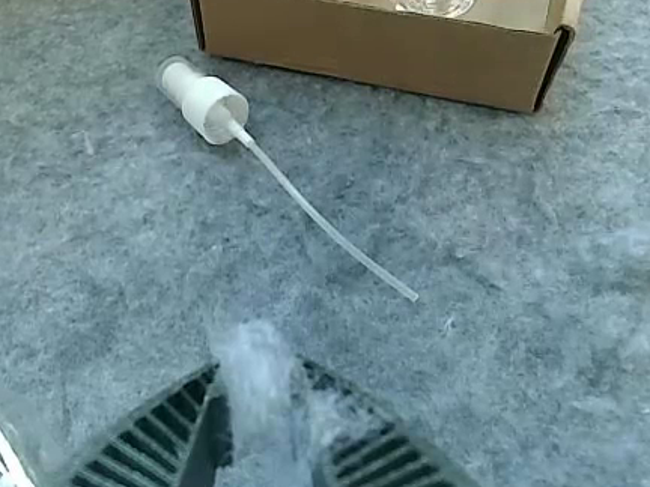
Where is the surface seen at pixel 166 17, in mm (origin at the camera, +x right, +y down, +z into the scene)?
(-79, -112, 335)

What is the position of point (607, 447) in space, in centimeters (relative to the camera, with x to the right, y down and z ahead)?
(8.2, 6.0, 20.5)

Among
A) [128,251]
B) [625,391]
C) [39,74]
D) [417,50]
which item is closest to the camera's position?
[625,391]

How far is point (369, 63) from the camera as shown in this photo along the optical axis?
29.0 cm

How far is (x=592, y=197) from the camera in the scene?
0.860ft

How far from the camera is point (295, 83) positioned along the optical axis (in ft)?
1.00

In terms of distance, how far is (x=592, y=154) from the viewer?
0.28 metres

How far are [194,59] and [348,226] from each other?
121 mm

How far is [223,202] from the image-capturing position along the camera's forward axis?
26.3cm

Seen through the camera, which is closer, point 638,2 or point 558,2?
point 558,2

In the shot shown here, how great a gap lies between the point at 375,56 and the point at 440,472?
0.715 feet

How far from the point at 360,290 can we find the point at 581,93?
5.30 inches

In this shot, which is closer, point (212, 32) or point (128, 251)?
point (128, 251)

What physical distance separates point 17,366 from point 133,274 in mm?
50

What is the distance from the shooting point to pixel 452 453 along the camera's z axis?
8.00 inches

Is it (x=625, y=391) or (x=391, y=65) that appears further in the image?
(x=391, y=65)

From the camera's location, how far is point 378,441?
106mm

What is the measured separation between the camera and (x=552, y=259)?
9.66 inches

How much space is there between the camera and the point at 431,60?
0.28 m

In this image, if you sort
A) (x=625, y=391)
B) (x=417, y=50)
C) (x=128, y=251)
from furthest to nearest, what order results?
(x=417, y=50) → (x=128, y=251) → (x=625, y=391)

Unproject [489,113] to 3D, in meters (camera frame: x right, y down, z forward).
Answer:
(0.067, -0.053, 0.290)

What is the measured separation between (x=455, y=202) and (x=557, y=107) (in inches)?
2.65

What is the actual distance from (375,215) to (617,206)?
0.286 ft
